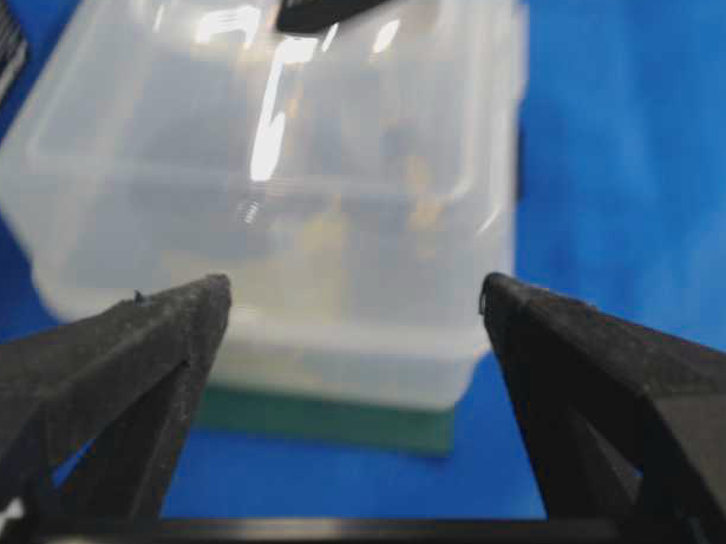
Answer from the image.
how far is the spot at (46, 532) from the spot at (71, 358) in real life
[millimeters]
25 mm
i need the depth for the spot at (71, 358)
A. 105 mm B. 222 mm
A.
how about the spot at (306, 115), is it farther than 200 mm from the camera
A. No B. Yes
B.
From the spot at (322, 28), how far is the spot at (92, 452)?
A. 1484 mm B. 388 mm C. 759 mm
B.
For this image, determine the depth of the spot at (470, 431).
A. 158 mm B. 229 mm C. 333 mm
C.
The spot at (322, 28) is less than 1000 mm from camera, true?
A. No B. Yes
B.
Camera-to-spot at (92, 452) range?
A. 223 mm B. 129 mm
B.
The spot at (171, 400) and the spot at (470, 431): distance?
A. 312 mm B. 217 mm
B.
